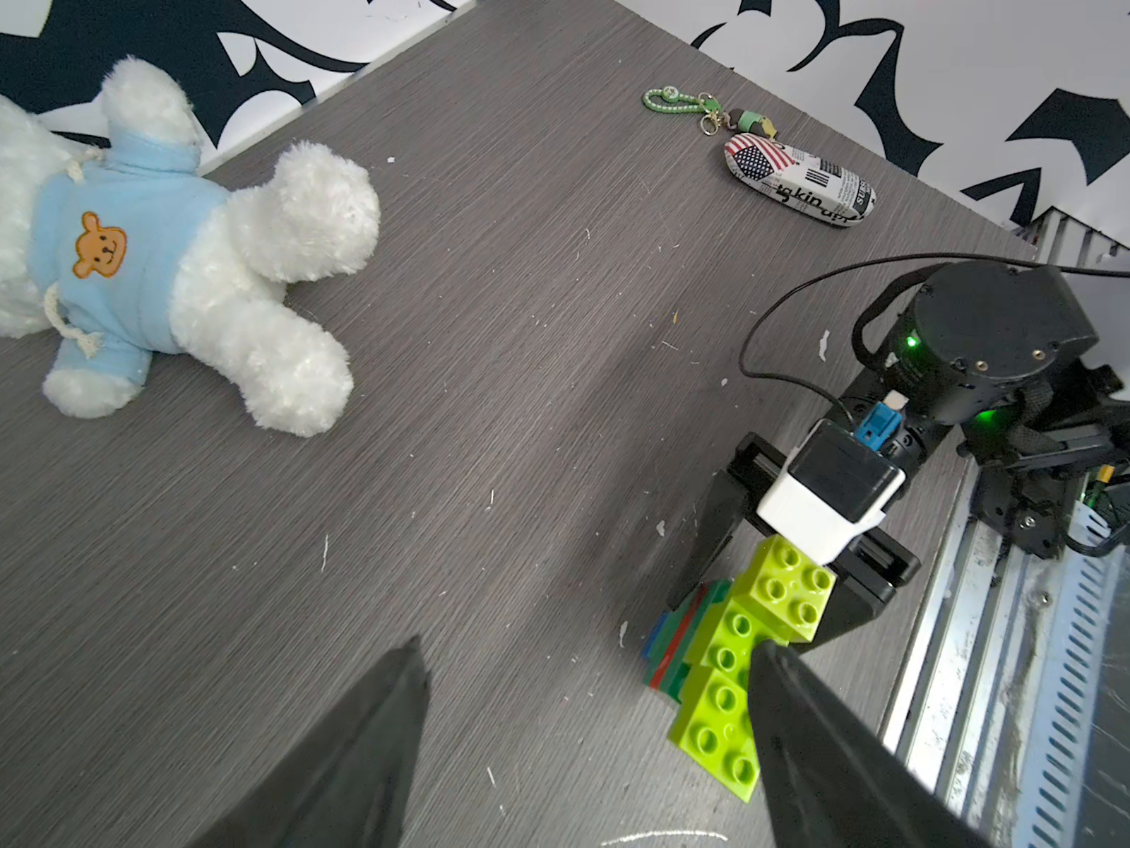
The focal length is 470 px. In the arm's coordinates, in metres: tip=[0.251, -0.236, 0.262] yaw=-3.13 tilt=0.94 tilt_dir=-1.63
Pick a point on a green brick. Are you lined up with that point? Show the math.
Green brick: pixel (784, 587)
Going straight down, the gripper lands at: (544, 666)
Offset right in the picture ~ 0.103 m
Offset up in the picture ~ 0.030 m
Picture right, in the arm's axes = (cos(yaw), sin(yaw)) = (cos(-3.13), sin(-3.13)) = (-1.000, -0.012)
Picture up, in the arm's axes = (-sin(yaw), cos(yaw)) = (0.012, -1.000)
Move = offset right * picture right + offset up * picture up = 0.103 * (-1.000, -0.012) + 0.030 * (0.012, -1.000) = (-0.103, -0.031) m
Target = tip + move = (0.251, -0.236) + (-0.103, -0.031) = (0.148, -0.267) m
Length of the move = sqrt((-0.103)**2 + (-0.031)**2) = 0.108 m
Lined up (within 0.02 m)? 0.108 >= 0.02, so no
